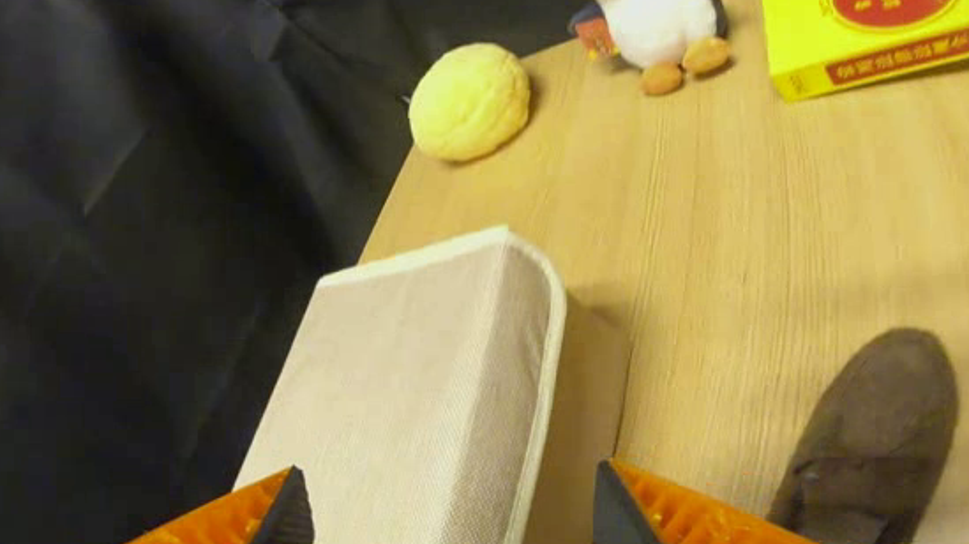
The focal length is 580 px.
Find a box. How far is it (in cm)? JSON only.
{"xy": [424, 430], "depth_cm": 28.1}
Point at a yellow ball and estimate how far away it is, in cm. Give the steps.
Position in the image: (470, 101)
Edges: (410, 103), (532, 103)
Size in pixels = 532 - 410 = 122 px
Actual size: about 15.7 cm
Distance from the camera = focal length * actual size / size in pixels = 580 * 15.7 / 122 = 74.6 cm
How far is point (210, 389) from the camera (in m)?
1.023
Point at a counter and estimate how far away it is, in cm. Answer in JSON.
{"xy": [883, 200], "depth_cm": 32.9}
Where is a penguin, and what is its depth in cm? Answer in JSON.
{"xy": [645, 2], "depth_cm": 52.9}
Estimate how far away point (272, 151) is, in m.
1.217
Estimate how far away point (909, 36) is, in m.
0.323
